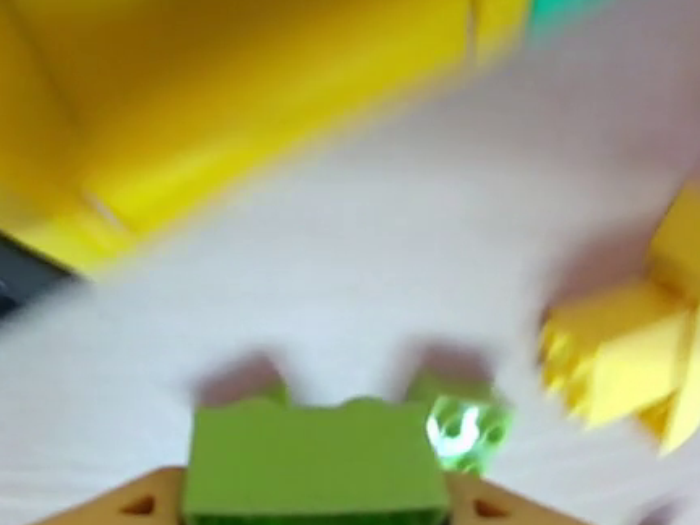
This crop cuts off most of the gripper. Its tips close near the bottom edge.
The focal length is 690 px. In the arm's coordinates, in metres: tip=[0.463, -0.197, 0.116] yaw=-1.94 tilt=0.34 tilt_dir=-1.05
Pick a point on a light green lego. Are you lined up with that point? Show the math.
Light green lego: pixel (313, 490)
Where the gripper would land: (325, 500)
Error right in the picture ≈ -0.005 m
Error up in the picture ≈ 0.013 m
Picture right, in the arm's axes = (cos(yaw), sin(yaw)) = (cos(-1.94), sin(-1.94)) = (-0.361, -0.933)
Picture up, in the arm's axes = (-sin(yaw), cos(yaw)) = (0.933, -0.361)
Move = error right × picture right + error up × picture up = -0.005 × (-0.361, -0.933) + 0.013 × (0.933, -0.361) = (0.014, 0.000) m
Target = tip + move = (0.463, -0.197) + (0.014, 0.000) = (0.477, -0.197) m
Length of the move = √(0.014² + 0.000²) = 0.014 m
Lined up (within 0.02 m)? 0.014 < 0.02, so yes
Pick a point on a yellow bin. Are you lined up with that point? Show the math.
Yellow bin: pixel (435, 36)
Where the gripper would land: (325, 500)
Error right in the picture ≈ 0.039 m
Error up in the picture ≈ 0.062 m
Picture right, in the arm's axes = (cos(yaw), sin(yaw)) = (cos(-1.94), sin(-1.94)) = (-0.361, -0.933)
Picture up, in the arm's axes = (-sin(yaw), cos(yaw)) = (0.933, -0.361)
Move = error right × picture right + error up × picture up = 0.039 × (-0.361, -0.933) + 0.062 × (0.933, -0.361) = (0.044, -0.059) m
Target = tip + move = (0.463, -0.197) + (0.044, -0.059) = (0.507, -0.256) m
Length of the move = √(0.044² + (-0.059)²) = 0.074 m
Lined up (within 0.02 m)? 0.074 ≥ 0.02, so no
